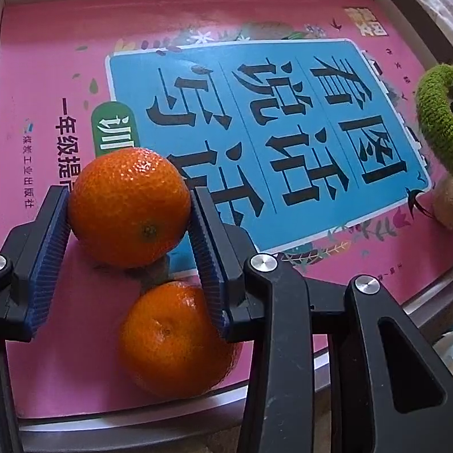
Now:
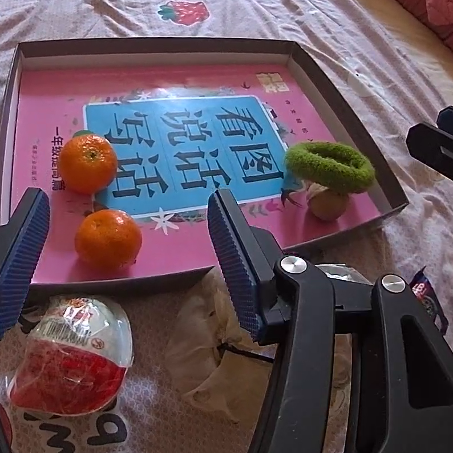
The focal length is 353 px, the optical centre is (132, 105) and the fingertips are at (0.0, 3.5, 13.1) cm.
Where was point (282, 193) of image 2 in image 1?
[408, 197]
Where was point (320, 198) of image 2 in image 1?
[446, 202]
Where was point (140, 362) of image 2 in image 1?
out of view
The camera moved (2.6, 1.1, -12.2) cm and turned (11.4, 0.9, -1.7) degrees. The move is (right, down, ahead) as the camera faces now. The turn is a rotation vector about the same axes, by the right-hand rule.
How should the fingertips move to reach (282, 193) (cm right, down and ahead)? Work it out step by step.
Match in image 1: (408, 197)
Lens distortion: too large to triangulate
Depth ≈ 25.2 cm
Right of the camera ≈ 11.7 cm
Down from the camera ≈ 6.9 cm
Offset = (right, down, depth) − fingertips = (11.7, 6.9, 25.2) − (0.0, 3.5, 13.1) = (11.7, 3.4, 12.1) cm
Would closing now pinch that exact spot? no
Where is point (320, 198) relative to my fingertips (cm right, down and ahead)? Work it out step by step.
Match in image 1: (446, 202)
Lens distortion: too large to triangulate
Depth ≈ 22.2 cm
Right of the camera ≈ 13.6 cm
Down from the camera ≈ 6.7 cm
Offset = (right, down, depth) − fingertips = (13.6, 6.7, 22.2) − (0.0, 3.5, 13.1) = (13.6, 3.2, 9.1) cm
Would closing now pinch that exact spot? no
